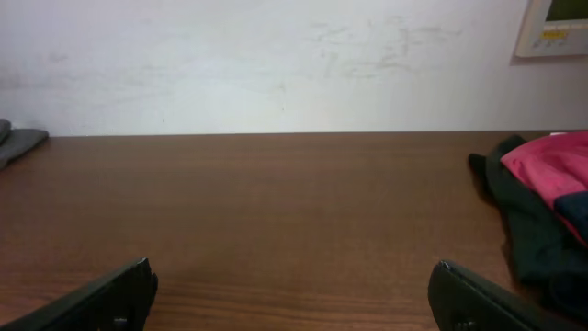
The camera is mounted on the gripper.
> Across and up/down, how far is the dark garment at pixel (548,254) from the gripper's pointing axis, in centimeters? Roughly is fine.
right: 26 centimeters; down: 13 centimeters
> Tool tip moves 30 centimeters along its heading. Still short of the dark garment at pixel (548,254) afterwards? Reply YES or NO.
NO
